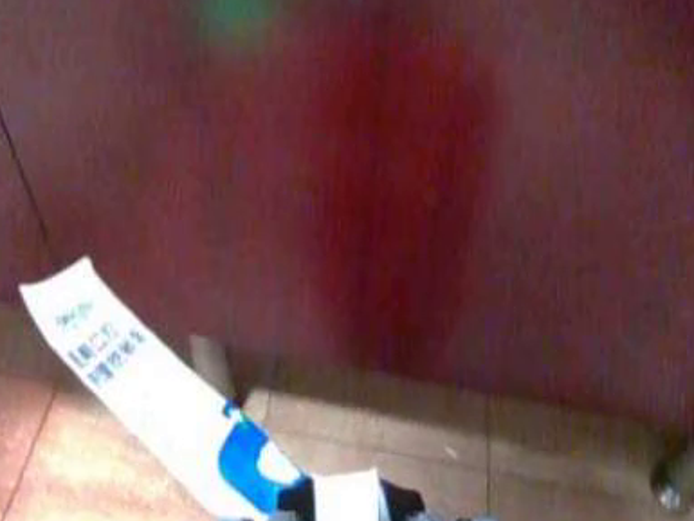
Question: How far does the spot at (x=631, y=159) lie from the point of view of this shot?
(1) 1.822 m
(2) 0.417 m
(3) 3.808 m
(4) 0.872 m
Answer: 2

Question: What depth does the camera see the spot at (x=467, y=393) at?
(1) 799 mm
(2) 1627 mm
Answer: 1

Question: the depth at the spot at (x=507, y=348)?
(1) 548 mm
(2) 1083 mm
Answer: 1

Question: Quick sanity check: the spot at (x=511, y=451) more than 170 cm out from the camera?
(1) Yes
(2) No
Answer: 2

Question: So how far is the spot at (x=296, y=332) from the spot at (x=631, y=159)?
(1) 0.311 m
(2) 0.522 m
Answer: 1

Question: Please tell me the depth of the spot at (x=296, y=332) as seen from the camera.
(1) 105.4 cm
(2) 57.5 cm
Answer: 2

